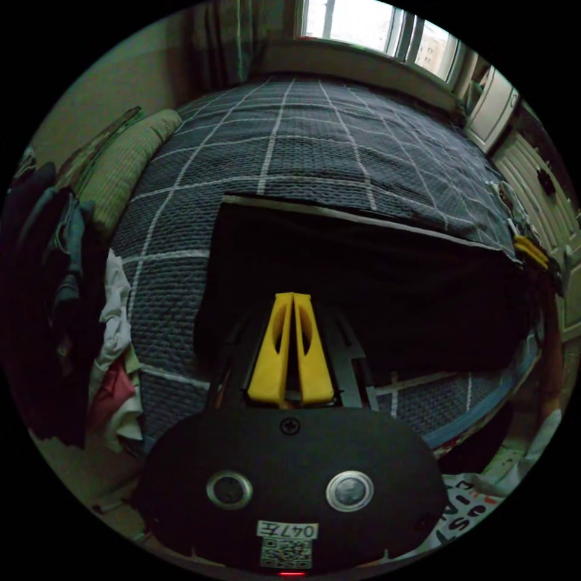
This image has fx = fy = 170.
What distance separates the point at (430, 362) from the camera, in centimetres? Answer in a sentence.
From where the picture was taken, the point at (430, 362) is about 29.8 cm away.
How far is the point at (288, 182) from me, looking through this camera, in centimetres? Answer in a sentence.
The point at (288, 182) lies at roughly 40.5 cm from the camera.
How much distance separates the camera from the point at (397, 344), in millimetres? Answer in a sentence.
Relative to the camera, the point at (397, 344) sits at a depth of 304 mm.
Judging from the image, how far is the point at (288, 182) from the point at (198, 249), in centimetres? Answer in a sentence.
Measured point to point, the point at (288, 182) and the point at (198, 249) are 29.4 cm apart.
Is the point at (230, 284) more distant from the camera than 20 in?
no
